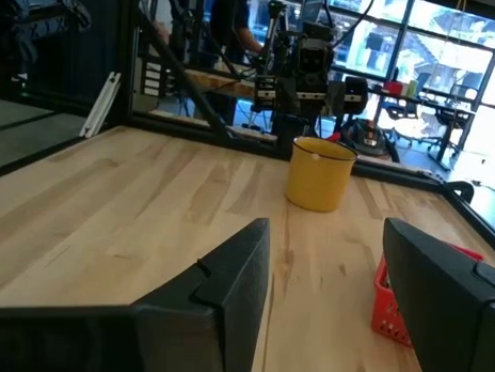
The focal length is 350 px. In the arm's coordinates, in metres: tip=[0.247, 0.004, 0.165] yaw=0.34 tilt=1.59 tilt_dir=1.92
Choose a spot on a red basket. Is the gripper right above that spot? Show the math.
Red basket: at (387, 324)
Spot straight below the gripper: below the picture
Offset right in the picture ≈ 0.103 m
Offset up in the picture ≈ 0.163 m
Picture right, in the arm's axes = (cos(yaw), sin(yaw)) = (cos(0.34), sin(0.34)) = (0.943, 0.333)
Picture up, in the arm's axes = (-sin(yaw), cos(yaw)) = (-0.333, 0.943)
Move = offset right * picture right + offset up * picture up = 0.103 * (0.943, 0.333) + 0.163 * (-0.333, 0.943) = (0.043, 0.188) m
New position = tip + move = (0.247, 0.004) + (0.043, 0.188) = (0.290, 0.192) m
Distance to move = sqrt(0.043^2 + 0.188^2) = 0.193 m
Lined up (within 0.02 m)? 0.193 >= 0.02, so no
